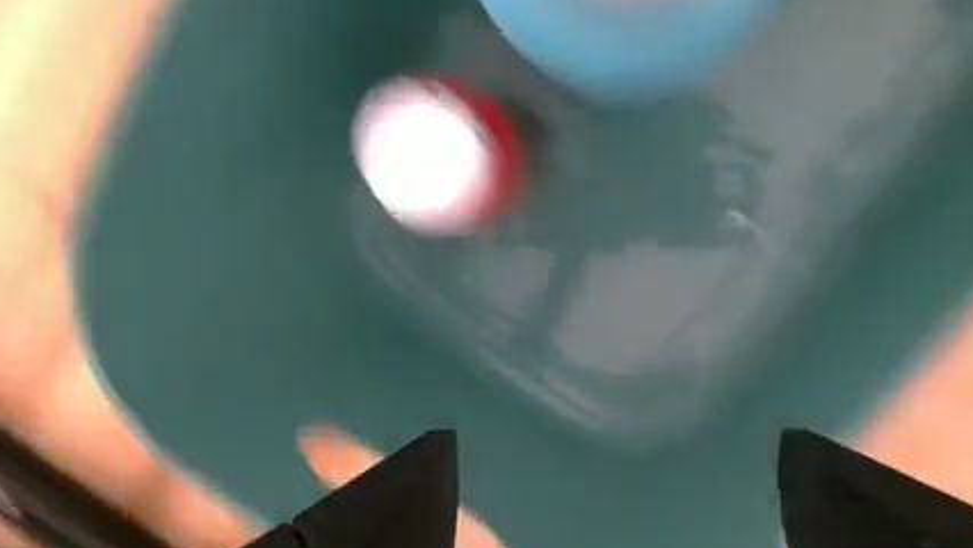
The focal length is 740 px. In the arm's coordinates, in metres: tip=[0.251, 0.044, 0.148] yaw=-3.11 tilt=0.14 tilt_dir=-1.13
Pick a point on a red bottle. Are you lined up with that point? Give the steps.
Red bottle: pixel (428, 151)
Where the gripper would land: (610, 298)
Error right in the picture ≈ -0.039 m
Error up in the picture ≈ 0.048 m
Picture right, in the arm's axes = (cos(yaw), sin(yaw)) = (cos(-3.11), sin(-3.11)) = (-1.000, -0.032)
Picture up, in the arm's axes = (-sin(yaw), cos(yaw)) = (0.032, -1.000)
Move = error right · picture right + error up · picture up = -0.039 · (-1.000, -0.032) + 0.048 · (0.032, -1.000) = (0.041, -0.047) m
Goal = tip + move = (0.251, 0.044) + (0.041, -0.047) = (0.292, -0.003) m
Length of the move = √(0.041² + (-0.047)²) = 0.062 m
Lined up (within 0.02 m)? 0.062 ≥ 0.02, so no
